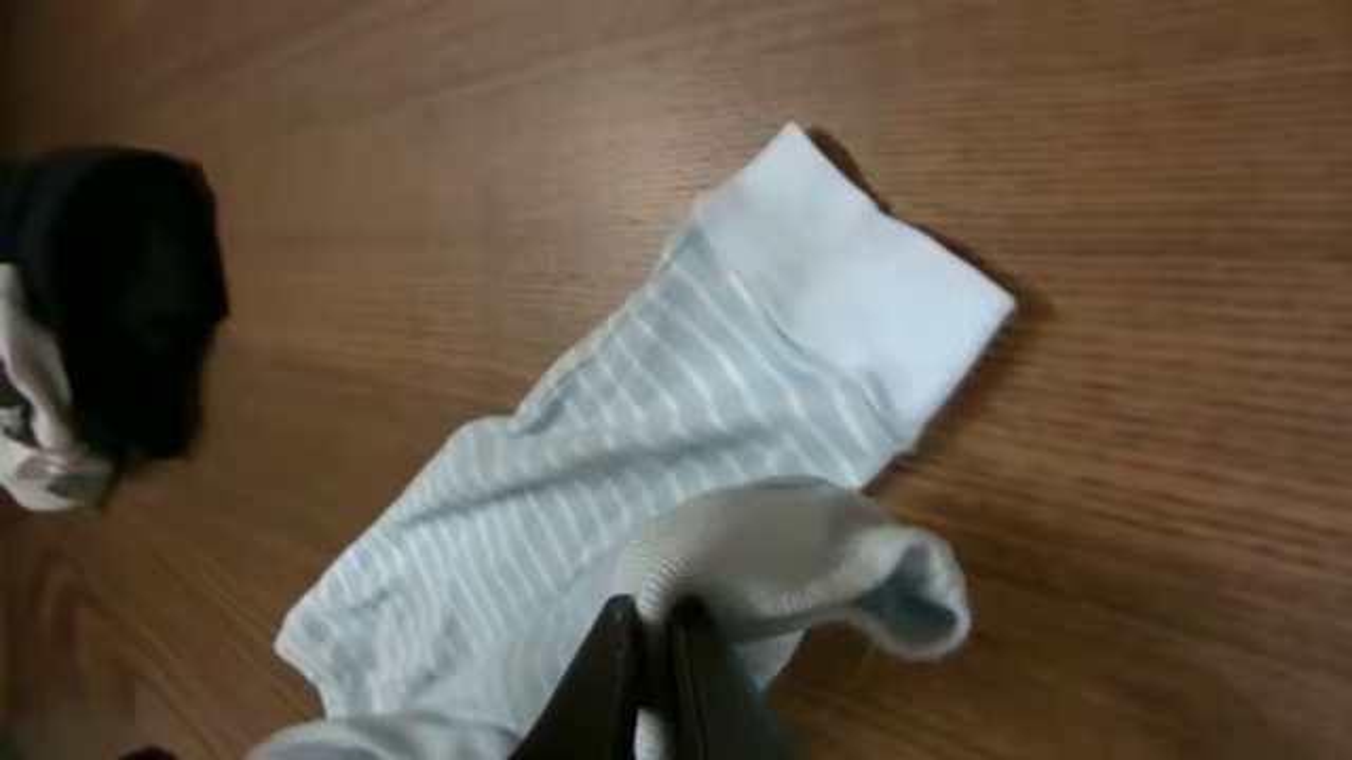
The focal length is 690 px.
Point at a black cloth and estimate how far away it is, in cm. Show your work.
Pixel: (110, 245)
Opposite edges: (96, 148), (137, 456)
Size in pixels = √((137 - 96)² + (456 - 148)²) = 311 px
Real size ≈ 16.4 cm
Distance from the camera = focal length · real size / size in pixels = 690 · 16.4 / 311 = 36.4 cm
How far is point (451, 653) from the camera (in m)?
0.24
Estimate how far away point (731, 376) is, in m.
0.17
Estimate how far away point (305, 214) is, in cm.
29.8
